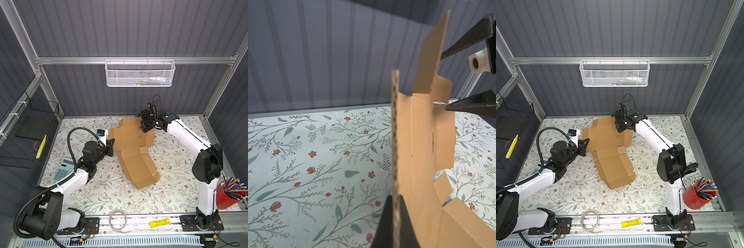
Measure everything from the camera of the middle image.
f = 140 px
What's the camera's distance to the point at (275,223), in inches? around 9.7 in
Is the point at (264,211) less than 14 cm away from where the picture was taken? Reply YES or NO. NO
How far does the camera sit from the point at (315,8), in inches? around 13.4 in
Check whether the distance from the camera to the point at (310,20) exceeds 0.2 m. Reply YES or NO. YES
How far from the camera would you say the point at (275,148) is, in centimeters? around 34.5 cm
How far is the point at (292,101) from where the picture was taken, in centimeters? around 45.6 cm
